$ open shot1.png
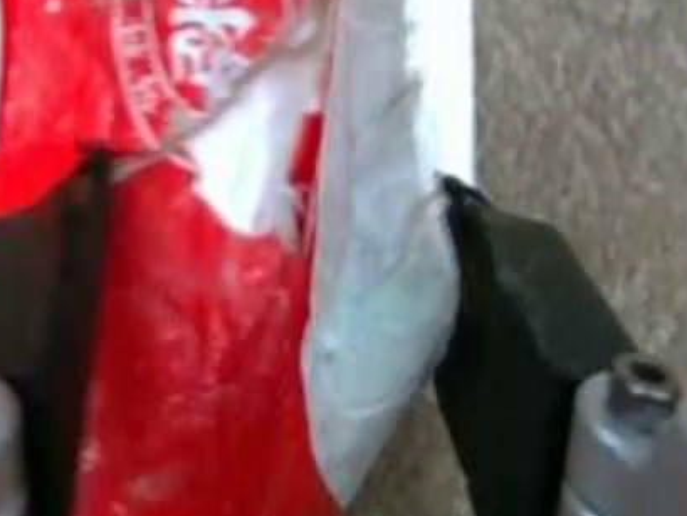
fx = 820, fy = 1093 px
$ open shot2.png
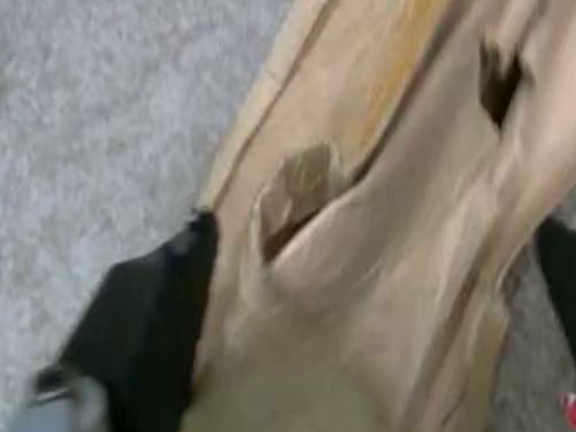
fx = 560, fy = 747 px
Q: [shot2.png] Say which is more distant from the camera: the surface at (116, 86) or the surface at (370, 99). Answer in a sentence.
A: Between the surface at (116, 86) and the surface at (370, 99), the object deeper in the scene is the surface at (116, 86).
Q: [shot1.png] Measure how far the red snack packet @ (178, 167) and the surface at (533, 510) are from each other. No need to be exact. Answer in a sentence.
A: The vector from the red snack packet @ (178, 167) to the surface at (533, 510) has a length of 6 centimetres.
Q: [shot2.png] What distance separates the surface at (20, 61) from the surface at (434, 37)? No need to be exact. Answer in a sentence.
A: The estimated distance from the surface at (434, 37) to the surface at (20, 61) is 15 centimetres.
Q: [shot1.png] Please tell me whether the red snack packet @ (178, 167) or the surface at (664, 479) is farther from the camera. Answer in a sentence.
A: Of the red snack packet @ (178, 167) and the surface at (664, 479), the more distant from the viewpoint is the red snack packet @ (178, 167).
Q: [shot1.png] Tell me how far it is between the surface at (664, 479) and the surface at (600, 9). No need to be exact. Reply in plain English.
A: Straight-line distance, the surface at (664, 479) to the surface at (600, 9): 10 centimetres.
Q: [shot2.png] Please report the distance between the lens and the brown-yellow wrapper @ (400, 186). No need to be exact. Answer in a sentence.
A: The distance from the camera to the brown-yellow wrapper @ (400, 186) is 11 centimetres.
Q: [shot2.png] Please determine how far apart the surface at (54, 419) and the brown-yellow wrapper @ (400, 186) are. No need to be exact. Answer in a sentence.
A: The surface at (54, 419) and the brown-yellow wrapper @ (400, 186) sit about 7 centimetres from each other.
